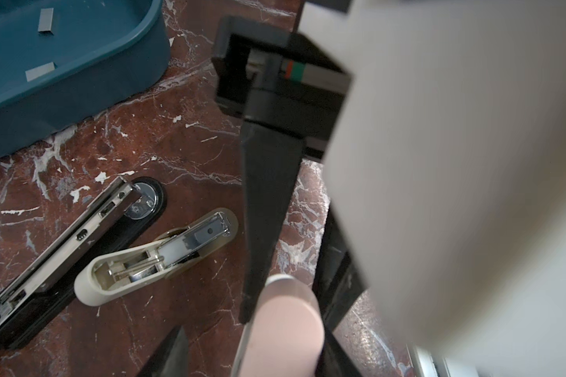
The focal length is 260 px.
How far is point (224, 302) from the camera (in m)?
0.20
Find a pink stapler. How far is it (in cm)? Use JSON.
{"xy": [281, 341], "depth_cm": 8.0}
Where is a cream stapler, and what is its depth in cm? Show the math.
Position in the image: (156, 255)
Opposite edges: (74, 291), (238, 224)
Size in pixels = √((238 − 74)² + (291 − 224)²) = 177 px
Real size ≈ 11.6 cm
Depth = focal length × real size / size in pixels = 260 × 11.6 / 177 = 17.0 cm
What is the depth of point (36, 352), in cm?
19.5
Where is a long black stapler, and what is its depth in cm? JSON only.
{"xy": [39, 279], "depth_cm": 18.2}
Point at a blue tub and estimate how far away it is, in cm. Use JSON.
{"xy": [59, 118], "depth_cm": 21.9}
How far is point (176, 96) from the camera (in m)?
0.25
